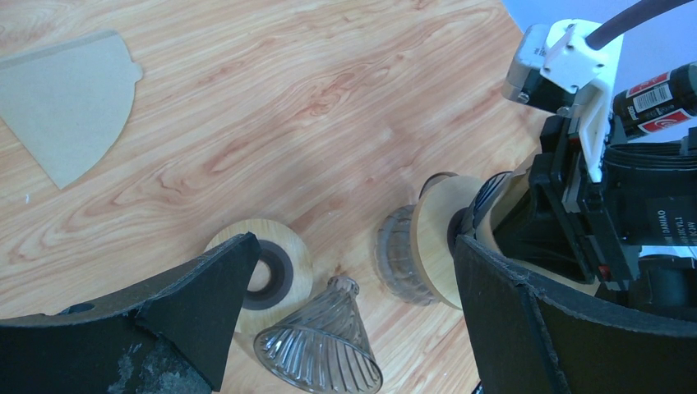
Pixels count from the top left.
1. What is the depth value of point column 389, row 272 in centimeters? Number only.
35.7
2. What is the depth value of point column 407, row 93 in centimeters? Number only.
45.9
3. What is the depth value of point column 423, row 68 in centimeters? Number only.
48.1
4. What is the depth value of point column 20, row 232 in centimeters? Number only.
27.0
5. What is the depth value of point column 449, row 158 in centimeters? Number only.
46.2
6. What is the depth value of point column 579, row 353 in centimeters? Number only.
6.7
